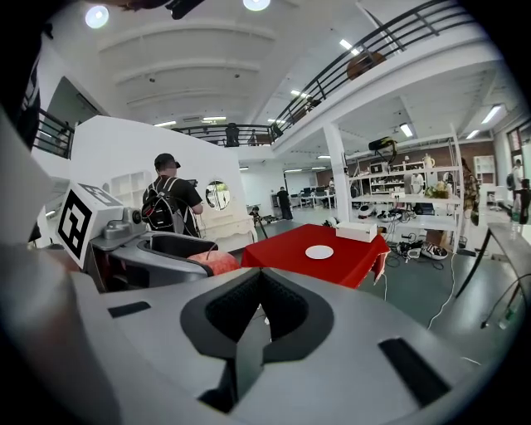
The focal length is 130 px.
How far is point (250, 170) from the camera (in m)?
5.291
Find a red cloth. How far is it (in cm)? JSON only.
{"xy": [290, 248], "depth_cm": 80.5}
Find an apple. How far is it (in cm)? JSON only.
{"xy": [218, 262], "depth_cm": 13.3}
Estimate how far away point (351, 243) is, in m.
0.668
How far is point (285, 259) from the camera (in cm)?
68.4
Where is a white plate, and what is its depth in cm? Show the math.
Position in the image: (319, 252)
Endpoints: (305, 252), (333, 252)
Apparent span = 333 - 305 = 28 px
Physical span ~ 15.5 cm
Distance = focal length * physical span / apparent span = 130 * 15.5 / 28 = 72.0 cm
